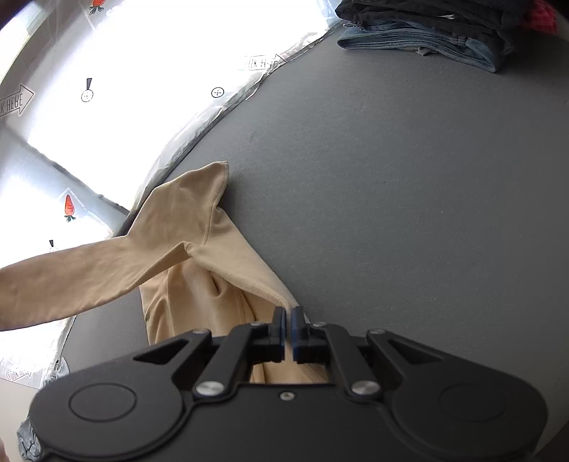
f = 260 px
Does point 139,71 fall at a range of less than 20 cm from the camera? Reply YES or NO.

NO

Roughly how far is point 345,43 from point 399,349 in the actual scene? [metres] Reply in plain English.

As the crow flies, point 345,43 to point 399,349 is 0.550 m.

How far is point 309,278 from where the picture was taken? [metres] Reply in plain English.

Point 309,278 appears at a camera distance of 0.243 m.

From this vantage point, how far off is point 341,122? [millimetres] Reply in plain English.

In this image, the depth of point 341,122 is roughly 319 mm.

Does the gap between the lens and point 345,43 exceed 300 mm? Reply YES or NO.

YES

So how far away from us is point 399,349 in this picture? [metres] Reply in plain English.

From the lens, point 399,349 is about 0.080 m away.

